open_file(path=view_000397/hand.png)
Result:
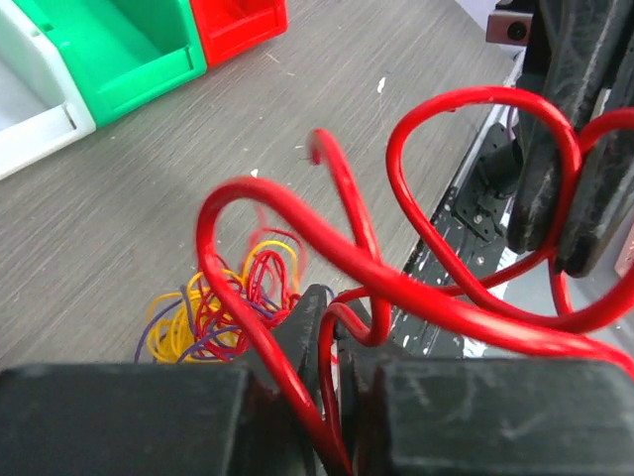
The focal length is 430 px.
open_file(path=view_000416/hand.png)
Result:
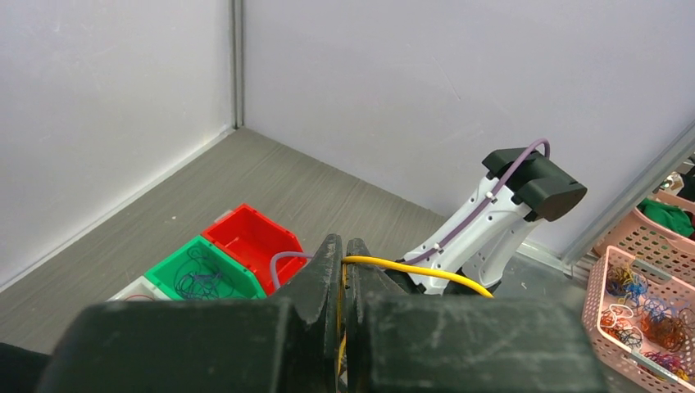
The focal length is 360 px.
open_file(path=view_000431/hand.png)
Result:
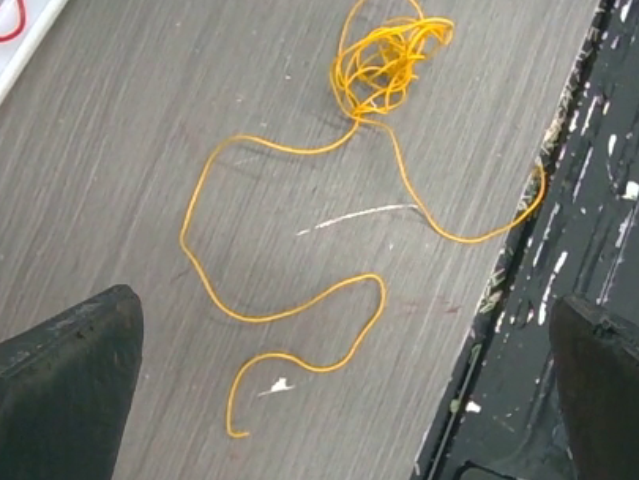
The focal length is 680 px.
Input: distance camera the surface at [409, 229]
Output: Approximately 17.4 inches.
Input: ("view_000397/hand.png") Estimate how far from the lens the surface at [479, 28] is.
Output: Approximately 28.0 inches.
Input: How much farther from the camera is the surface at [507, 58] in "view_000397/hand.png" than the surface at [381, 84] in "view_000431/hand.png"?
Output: 10.8 inches.
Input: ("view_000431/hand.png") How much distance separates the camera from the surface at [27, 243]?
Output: Approximately 17.2 inches.
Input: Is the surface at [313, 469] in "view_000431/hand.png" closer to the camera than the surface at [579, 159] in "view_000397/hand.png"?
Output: No.
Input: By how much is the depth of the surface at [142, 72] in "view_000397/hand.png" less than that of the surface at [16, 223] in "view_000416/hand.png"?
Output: 9.6 inches.
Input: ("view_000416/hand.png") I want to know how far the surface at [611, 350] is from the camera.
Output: Approximately 27.4 inches.
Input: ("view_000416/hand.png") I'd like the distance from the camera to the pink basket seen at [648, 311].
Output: Approximately 31.0 inches.
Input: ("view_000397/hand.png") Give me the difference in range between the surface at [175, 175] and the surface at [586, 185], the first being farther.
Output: Approximately 13.1 inches.
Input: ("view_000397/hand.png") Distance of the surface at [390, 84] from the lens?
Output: Approximately 22.4 inches.
